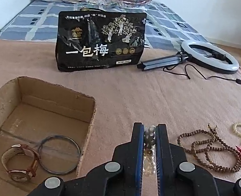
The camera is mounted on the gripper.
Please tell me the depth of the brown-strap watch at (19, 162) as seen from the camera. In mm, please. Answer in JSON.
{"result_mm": 260}
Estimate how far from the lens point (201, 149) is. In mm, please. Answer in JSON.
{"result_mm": 337}
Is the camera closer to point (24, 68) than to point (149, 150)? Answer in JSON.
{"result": false}
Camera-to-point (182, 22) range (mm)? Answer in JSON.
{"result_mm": 1143}
